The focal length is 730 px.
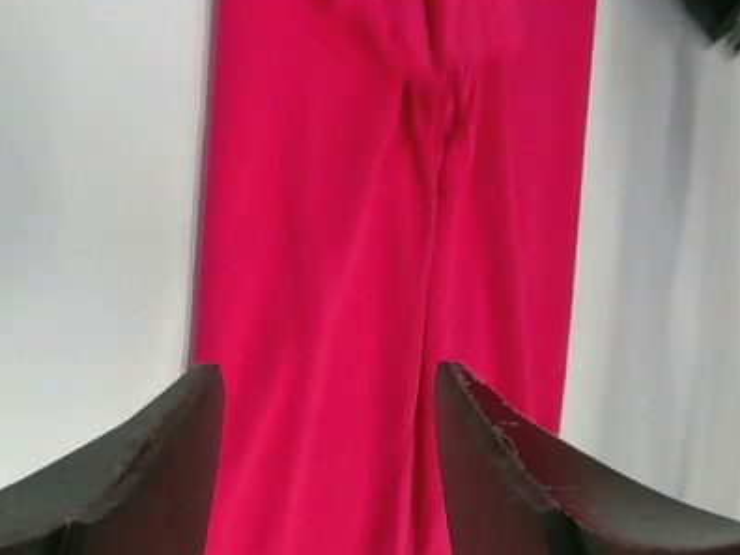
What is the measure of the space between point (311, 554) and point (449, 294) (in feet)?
0.372

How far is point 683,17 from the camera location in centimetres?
42.2

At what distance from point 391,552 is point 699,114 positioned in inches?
12.59

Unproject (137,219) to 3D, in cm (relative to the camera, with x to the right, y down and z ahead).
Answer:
(-7.0, -1.7, 21.7)

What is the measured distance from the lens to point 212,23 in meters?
0.228

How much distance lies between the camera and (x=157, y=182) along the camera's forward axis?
0.221m

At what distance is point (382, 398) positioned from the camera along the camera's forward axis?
27.8 cm

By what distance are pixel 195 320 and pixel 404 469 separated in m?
0.110

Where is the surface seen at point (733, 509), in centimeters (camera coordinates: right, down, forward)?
(25.7, 16.5, 52.7)

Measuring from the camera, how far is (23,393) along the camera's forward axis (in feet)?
0.648

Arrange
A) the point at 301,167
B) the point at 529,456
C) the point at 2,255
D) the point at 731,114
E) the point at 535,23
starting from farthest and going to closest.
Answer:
1. the point at 731,114
2. the point at 535,23
3. the point at 301,167
4. the point at 2,255
5. the point at 529,456

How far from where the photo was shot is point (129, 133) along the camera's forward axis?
21.4 cm

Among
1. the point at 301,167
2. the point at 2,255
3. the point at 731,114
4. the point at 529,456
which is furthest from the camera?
the point at 731,114

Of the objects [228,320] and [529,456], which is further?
[228,320]

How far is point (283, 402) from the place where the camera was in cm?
24.6

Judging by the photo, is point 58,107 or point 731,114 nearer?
point 58,107

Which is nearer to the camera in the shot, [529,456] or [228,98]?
[529,456]

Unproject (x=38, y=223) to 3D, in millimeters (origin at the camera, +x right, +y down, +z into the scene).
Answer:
(-92, -15, 198)

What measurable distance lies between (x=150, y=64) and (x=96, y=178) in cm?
3.9

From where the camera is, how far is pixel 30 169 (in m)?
0.196

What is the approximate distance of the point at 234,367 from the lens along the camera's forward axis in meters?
0.232

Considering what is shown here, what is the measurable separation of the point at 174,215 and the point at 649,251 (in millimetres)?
290

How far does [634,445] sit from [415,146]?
242mm
